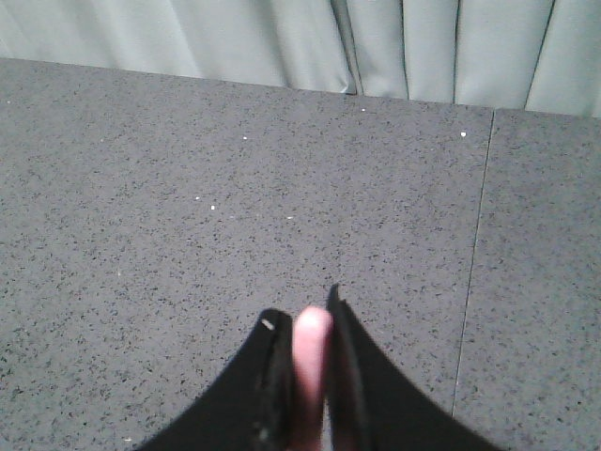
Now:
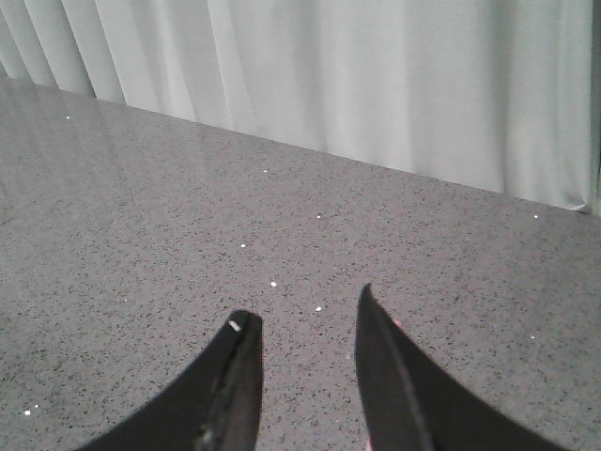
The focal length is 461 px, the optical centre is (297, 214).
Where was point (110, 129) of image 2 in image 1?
out of view
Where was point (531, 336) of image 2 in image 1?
[287, 217]
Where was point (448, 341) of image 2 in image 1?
[214, 238]
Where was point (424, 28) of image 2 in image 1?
out of view
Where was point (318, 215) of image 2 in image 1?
[102, 138]
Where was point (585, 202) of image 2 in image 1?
[346, 84]
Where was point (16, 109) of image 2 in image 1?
out of view
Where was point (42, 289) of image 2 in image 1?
out of view
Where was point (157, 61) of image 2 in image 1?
out of view
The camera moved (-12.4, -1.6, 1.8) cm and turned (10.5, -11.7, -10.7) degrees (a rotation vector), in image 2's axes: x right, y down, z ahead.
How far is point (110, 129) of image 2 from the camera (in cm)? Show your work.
Match in image 1: out of view, so can't triangulate
Estimated depth ≈ 84.1 cm
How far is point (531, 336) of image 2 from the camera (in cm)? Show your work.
Match in image 1: (287, 217)
Lens distortion: small
Corrected for the turn = (287, 217) rotated by (-10.5, 11.7, 10.7) degrees = (374, 310)
Disparity in x = 374 - 531 = -157 px
Pixels from centre = 374 - 297 = 77 px
Depth = (focal length * move right - pixels from centre * move ahead) / disparity = (461 * (-12.4) - 77 * 1.8) / (-157) = (-5716.4 - 138.6) / (-157) = -5855 / (-157) = 37.3 cm
